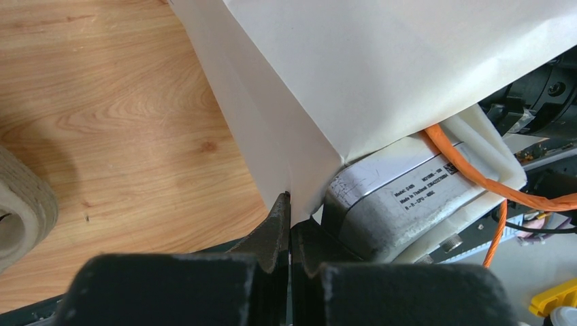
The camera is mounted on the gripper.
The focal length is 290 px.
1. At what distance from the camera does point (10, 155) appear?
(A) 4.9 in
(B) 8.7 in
(B)
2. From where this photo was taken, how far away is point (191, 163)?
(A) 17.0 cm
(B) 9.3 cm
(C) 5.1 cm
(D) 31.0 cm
(D)
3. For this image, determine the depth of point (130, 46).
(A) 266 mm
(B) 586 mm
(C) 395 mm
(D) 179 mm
(A)
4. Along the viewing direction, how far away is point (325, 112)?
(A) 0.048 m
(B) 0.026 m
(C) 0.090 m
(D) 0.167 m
(C)
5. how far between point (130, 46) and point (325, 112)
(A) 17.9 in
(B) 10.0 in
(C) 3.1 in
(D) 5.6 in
(B)
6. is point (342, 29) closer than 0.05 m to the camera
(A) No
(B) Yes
(A)
